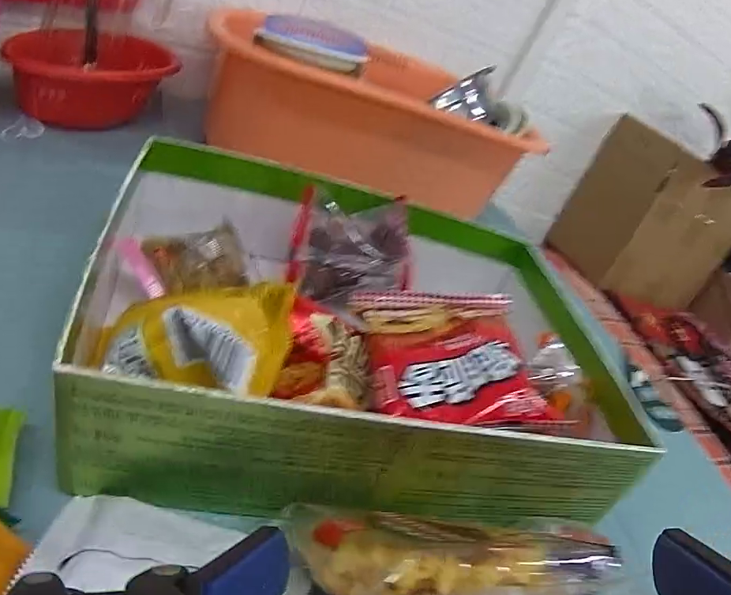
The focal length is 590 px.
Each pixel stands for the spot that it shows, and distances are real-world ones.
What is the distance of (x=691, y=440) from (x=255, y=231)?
1.202 ft

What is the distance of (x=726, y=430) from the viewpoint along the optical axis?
2.029 ft

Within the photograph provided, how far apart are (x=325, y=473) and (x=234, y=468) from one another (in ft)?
0.12

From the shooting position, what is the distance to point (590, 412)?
293 millimetres

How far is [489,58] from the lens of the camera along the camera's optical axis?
69.4 centimetres

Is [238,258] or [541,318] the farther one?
[541,318]

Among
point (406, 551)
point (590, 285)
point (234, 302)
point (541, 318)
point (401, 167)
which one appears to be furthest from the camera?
point (590, 285)

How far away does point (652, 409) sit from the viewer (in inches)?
16.63

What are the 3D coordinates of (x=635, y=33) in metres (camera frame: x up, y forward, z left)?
(0.390, 0.708, -0.355)

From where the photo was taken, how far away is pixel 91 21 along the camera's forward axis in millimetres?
467

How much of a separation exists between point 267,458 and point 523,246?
271 mm

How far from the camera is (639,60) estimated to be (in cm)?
73.9

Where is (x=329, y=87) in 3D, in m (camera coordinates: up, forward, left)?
(0.154, 0.411, 0.030)

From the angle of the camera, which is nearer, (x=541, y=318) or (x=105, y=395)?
(x=105, y=395)

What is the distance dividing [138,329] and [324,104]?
0.26 metres

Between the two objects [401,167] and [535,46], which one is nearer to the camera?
[401,167]

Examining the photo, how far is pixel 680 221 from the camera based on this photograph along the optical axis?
75.8 centimetres

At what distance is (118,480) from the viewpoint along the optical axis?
20.1 centimetres

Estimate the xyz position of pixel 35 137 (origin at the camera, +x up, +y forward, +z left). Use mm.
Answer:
(144, 429, 282)

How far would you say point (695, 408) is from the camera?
0.63 meters

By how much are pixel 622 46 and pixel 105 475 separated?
806 millimetres

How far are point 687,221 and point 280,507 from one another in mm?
758

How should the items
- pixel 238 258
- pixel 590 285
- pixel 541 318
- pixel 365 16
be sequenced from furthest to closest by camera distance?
pixel 590 285 > pixel 365 16 > pixel 541 318 > pixel 238 258
